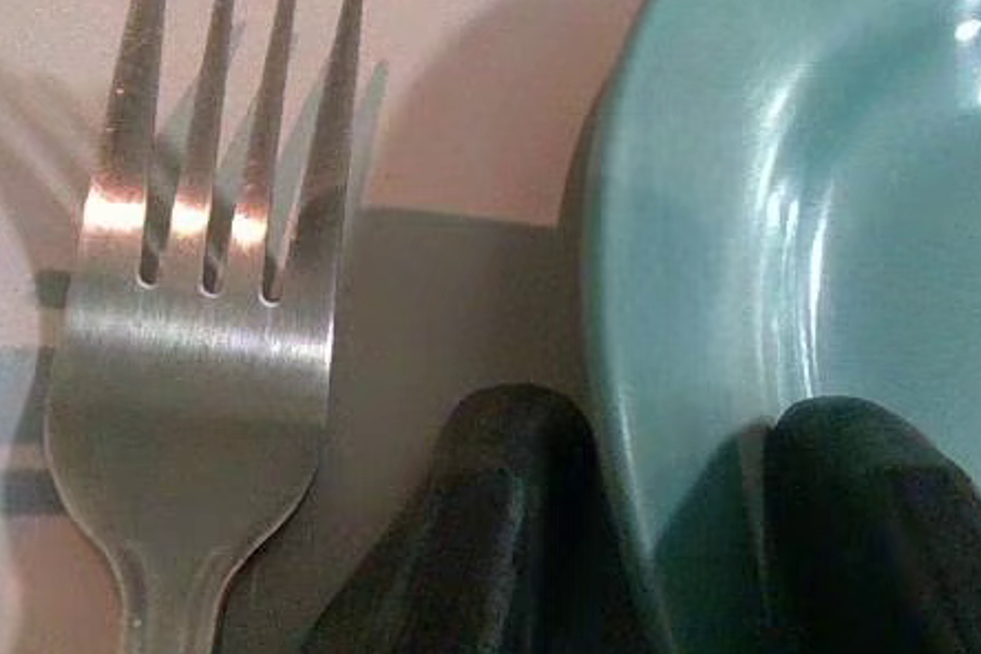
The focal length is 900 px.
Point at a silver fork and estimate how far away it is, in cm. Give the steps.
Position in the image: (186, 401)
Edges: (52, 369), (323, 418)
Size in the image = sqrt((323 - 52)**2 + (418 - 369)**2) = 275 px
Actual size ~ 2.6 cm
Depth = focal length * actual size / size in the image = 900 * 2.6 / 275 = 8.5 cm
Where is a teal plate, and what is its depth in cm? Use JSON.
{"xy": [951, 140], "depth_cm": 13.5}
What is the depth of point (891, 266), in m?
0.12
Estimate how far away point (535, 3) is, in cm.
13.1
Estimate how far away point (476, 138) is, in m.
0.12
